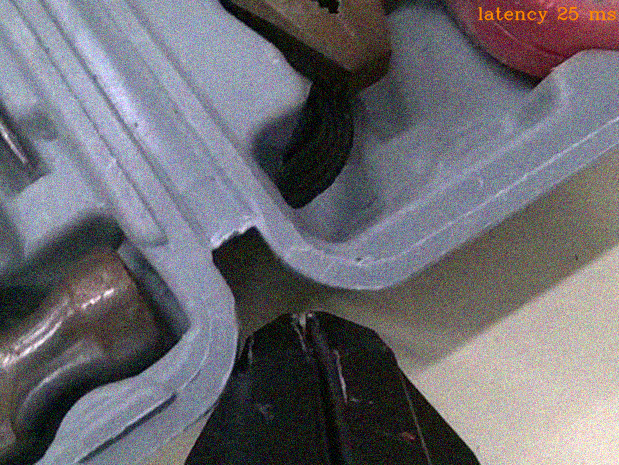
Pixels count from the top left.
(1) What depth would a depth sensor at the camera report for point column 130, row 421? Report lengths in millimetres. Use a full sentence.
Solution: From the lens, point column 130, row 421 is about 78 mm away.
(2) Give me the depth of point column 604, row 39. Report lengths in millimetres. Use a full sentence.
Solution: The depth of point column 604, row 39 is 99 mm.
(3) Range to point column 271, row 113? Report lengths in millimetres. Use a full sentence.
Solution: As far as I can tell, point column 271, row 113 is 96 mm from the camera.
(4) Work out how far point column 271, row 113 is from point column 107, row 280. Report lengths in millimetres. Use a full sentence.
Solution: The distance separating point column 271, row 113 and point column 107, row 280 is roughly 36 mm.
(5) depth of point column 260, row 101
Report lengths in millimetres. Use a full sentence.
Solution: Point column 260, row 101 appears at a camera distance of 97 mm.
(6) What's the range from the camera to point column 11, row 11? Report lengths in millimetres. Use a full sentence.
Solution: Point column 11, row 11 has a depth from the camera of 100 mm.
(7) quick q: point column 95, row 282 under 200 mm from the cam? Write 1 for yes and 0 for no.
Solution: 1
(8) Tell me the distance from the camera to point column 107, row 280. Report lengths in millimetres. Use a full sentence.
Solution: The depth of point column 107, row 280 is 85 mm.
